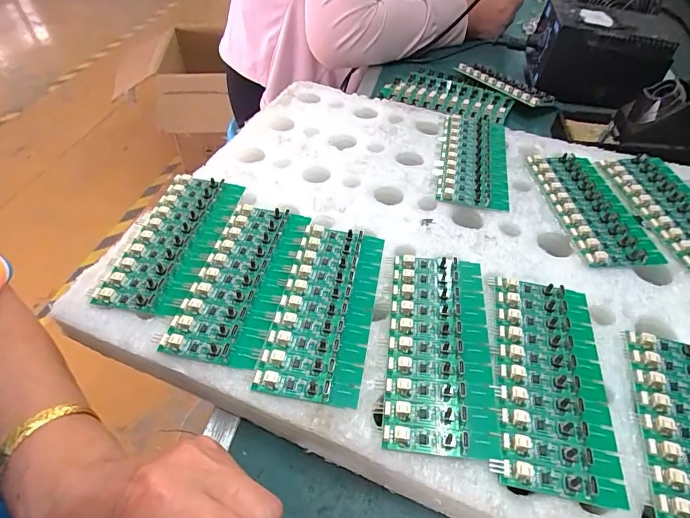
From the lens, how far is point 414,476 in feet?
0.734

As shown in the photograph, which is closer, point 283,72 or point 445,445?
point 445,445

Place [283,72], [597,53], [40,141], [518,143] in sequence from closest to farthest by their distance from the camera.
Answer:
[518,143] < [597,53] < [283,72] < [40,141]

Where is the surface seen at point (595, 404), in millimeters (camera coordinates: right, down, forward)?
(145, 84, 249)

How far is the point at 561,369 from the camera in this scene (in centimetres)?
26.1

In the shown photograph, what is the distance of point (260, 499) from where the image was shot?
0.194 metres

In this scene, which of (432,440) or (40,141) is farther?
(40,141)

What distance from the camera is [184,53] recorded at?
170.6 cm

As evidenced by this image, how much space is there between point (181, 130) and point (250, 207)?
4.038 feet

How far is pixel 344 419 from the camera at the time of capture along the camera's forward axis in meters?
0.241

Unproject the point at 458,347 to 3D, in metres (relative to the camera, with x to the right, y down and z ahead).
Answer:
(0.070, 0.055, 0.267)

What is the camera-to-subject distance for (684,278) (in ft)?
1.041

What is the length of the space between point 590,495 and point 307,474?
15.0 centimetres

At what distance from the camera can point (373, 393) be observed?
252mm

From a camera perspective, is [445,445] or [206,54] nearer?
[445,445]

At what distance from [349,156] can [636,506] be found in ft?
1.088

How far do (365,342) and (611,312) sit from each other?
6.76 inches

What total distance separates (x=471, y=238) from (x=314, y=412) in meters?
0.185

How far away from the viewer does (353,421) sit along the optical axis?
0.241m

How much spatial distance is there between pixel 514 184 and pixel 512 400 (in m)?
0.217

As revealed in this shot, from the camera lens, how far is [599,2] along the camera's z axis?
0.602 metres

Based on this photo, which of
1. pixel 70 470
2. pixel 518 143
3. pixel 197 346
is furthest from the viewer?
pixel 518 143

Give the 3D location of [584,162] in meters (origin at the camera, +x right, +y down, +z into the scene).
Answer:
(0.228, -0.092, 0.411)
